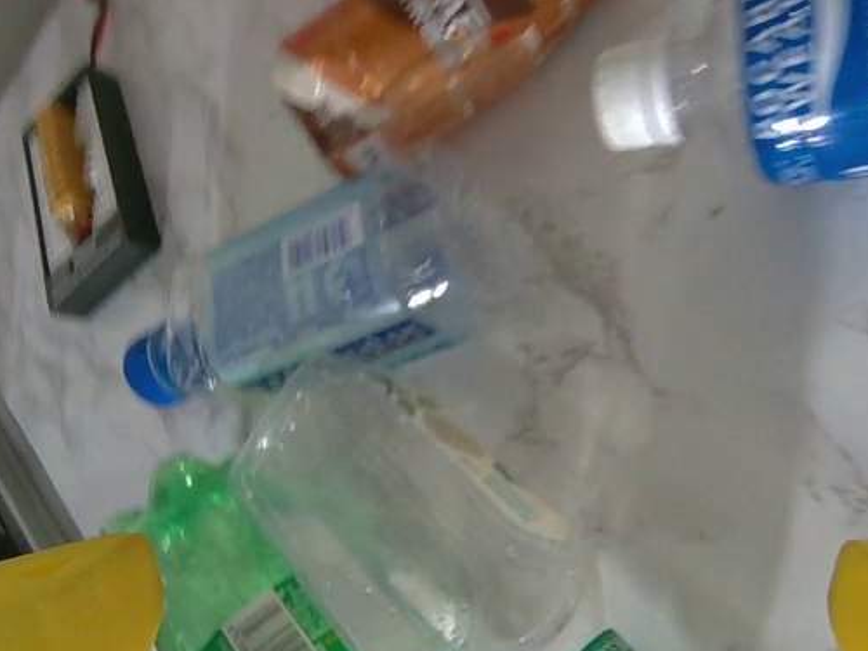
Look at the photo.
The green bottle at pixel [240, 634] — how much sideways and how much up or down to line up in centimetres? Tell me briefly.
Shift 7.1 cm left and 9.0 cm down.

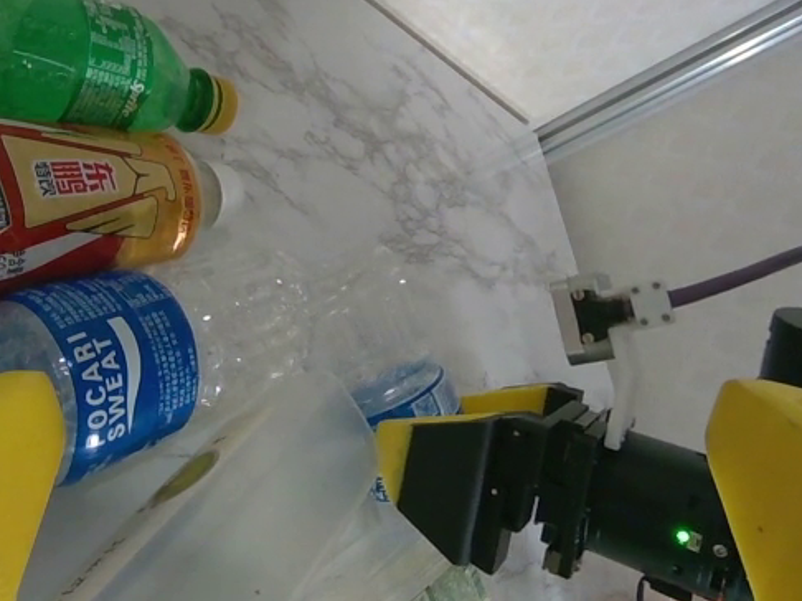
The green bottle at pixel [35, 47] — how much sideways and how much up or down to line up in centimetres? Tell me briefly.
Shift 12.6 cm left and 1.0 cm up.

